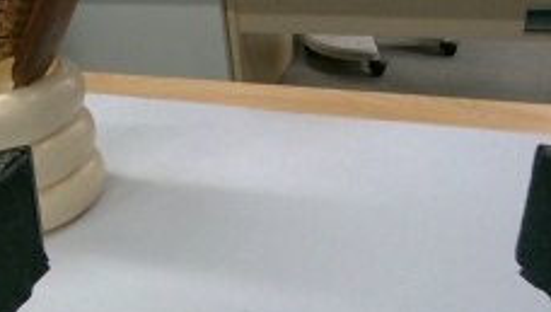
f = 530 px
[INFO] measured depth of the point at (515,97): 1761 mm
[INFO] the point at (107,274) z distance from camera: 301 mm
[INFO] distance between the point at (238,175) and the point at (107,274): 121 mm
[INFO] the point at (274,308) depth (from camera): 275 mm
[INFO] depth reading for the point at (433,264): 298 mm
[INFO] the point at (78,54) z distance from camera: 1744 mm
